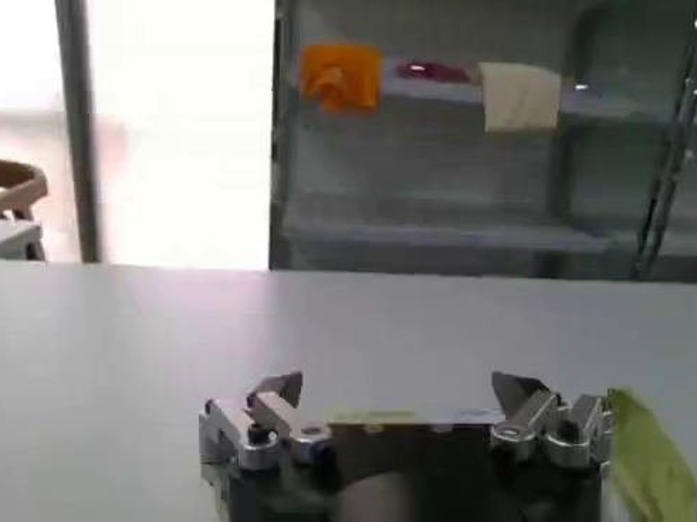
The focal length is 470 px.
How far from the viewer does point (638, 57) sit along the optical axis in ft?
4.046

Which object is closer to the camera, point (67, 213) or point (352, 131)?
point (352, 131)

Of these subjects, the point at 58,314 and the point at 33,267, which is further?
the point at 33,267

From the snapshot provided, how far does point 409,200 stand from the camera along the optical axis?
1.523 m

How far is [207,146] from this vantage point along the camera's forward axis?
166.2cm

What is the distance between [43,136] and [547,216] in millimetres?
1728

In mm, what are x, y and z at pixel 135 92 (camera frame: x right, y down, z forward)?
(-716, -566, 1612)

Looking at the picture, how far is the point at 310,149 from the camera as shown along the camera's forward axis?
1484mm

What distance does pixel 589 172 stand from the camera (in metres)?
1.482

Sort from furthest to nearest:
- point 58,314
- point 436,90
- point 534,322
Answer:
point 436,90 > point 534,322 > point 58,314

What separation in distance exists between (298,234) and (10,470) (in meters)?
0.923

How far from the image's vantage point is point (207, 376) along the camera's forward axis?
0.380 metres

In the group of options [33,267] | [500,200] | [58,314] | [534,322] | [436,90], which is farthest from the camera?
[500,200]

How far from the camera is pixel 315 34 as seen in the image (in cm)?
142.2

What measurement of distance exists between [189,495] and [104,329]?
0.240 metres

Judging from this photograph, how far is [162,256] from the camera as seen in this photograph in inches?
69.89

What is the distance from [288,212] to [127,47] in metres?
0.849

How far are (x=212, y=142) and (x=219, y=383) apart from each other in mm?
1430

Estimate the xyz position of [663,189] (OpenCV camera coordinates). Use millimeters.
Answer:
(780, -178, 1118)

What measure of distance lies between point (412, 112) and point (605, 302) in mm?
1024

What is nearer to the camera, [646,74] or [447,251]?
[646,74]

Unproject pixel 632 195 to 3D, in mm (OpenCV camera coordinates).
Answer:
(936, -218, 1496)

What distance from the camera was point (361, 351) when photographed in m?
0.437
